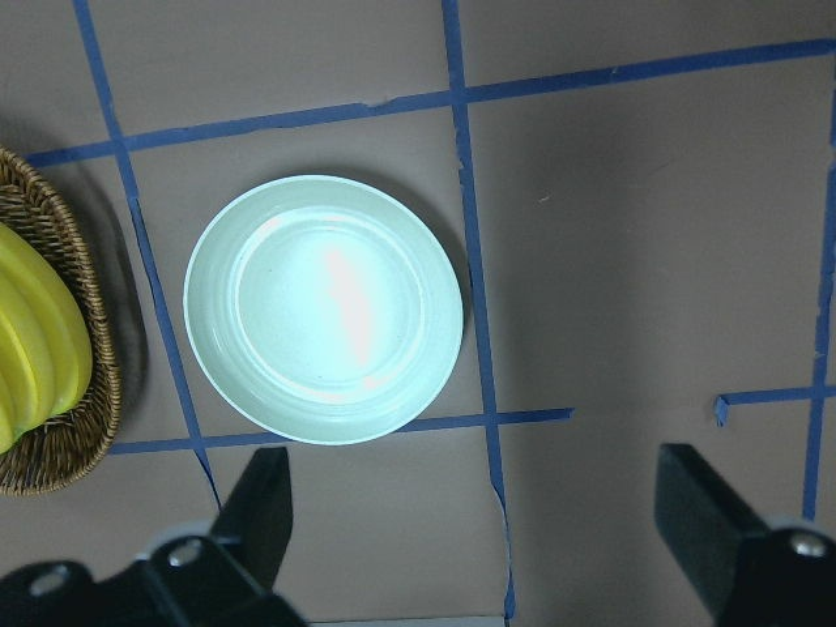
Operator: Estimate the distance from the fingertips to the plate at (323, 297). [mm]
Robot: 298 millimetres
